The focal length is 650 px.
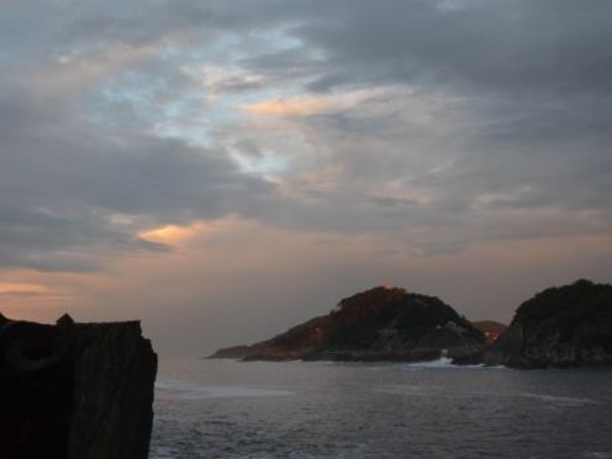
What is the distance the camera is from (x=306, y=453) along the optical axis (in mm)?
30621

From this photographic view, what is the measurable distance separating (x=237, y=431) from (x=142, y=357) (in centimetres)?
3535

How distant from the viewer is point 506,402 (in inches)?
2365

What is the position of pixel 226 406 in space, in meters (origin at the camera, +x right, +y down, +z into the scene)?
(-7.02, 15.60, 57.77)

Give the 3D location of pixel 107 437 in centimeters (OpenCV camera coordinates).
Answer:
(-124, 130, 409)

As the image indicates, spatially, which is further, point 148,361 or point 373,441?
point 373,441

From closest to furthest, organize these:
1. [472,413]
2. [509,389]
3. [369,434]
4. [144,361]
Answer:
[144,361]
[369,434]
[472,413]
[509,389]

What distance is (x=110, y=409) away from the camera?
414cm

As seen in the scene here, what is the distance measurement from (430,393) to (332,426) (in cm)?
3522

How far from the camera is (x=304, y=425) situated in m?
43.0

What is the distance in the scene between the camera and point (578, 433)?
38.1m

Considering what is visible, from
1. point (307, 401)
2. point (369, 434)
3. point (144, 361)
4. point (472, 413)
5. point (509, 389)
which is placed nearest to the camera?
point (144, 361)

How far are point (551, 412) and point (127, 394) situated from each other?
5173 cm

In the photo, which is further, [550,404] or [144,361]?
[550,404]

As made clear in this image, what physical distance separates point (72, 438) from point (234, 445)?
3064 cm

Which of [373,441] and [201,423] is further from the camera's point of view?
[201,423]

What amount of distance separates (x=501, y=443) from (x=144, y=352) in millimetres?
32166

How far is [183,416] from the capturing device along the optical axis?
157 feet

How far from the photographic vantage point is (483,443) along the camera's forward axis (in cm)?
3377

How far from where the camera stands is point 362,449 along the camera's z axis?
32463 mm

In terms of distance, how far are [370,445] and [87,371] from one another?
31924 mm

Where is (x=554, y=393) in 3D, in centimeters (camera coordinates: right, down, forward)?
(2724, 1801, 7328)

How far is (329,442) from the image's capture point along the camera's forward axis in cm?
3496
